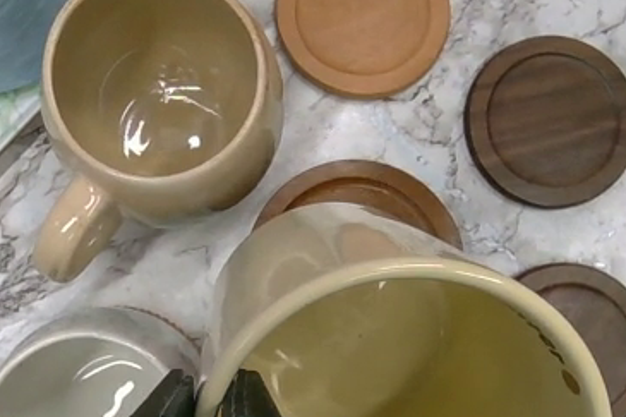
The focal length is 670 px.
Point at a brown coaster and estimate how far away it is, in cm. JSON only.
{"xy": [357, 193], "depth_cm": 33.7}
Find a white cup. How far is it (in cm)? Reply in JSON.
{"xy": [74, 414], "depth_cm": 33.1}
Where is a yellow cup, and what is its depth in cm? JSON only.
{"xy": [426, 378], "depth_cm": 19.1}
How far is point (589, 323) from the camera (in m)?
0.34
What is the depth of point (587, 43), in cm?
34.9
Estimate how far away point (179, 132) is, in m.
0.34
